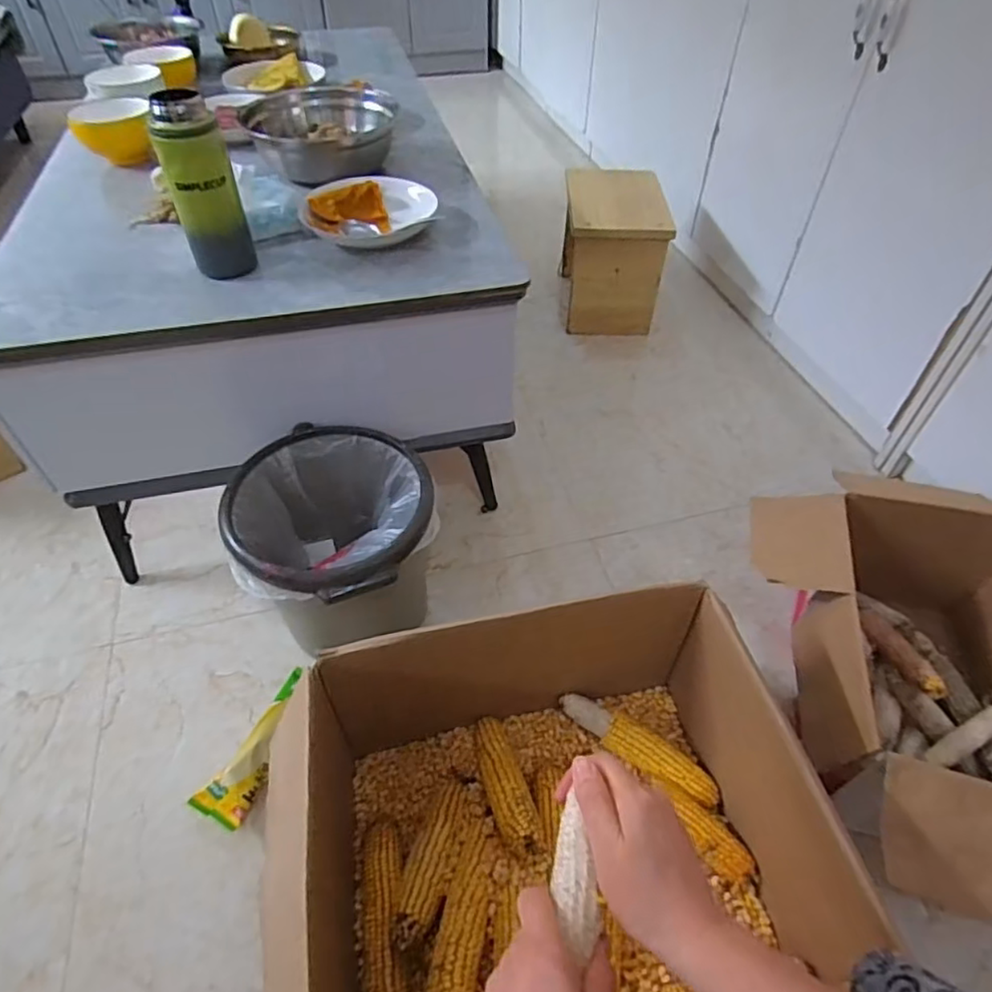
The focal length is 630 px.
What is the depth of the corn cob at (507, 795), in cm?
77.3
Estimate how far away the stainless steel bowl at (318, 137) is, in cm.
102.5
